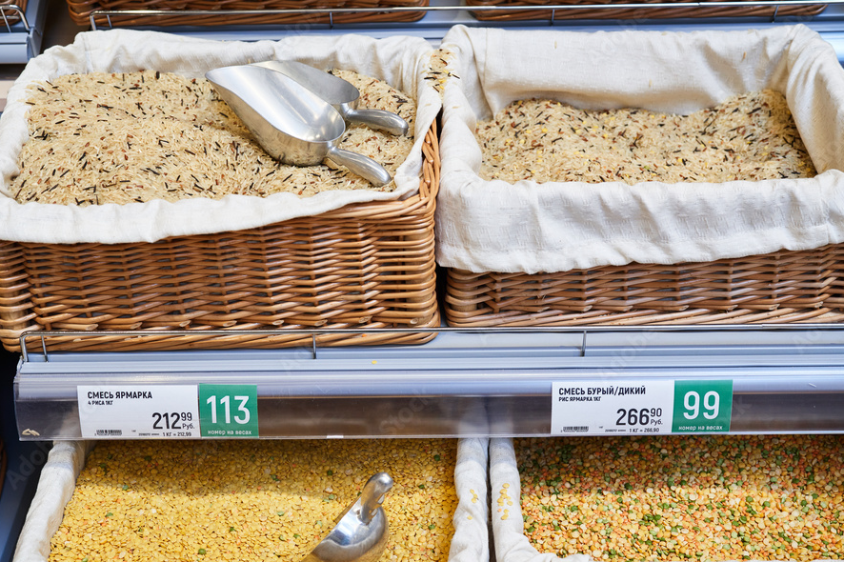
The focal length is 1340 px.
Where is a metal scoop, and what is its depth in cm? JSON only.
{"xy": [290, 119], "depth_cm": 110.6}
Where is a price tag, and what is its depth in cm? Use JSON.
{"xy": [641, 406], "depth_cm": 103.9}
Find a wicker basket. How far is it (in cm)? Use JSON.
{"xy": [232, 280], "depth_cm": 102.5}
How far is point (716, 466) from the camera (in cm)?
119.8
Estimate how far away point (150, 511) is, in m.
1.142
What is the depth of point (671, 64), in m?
1.216
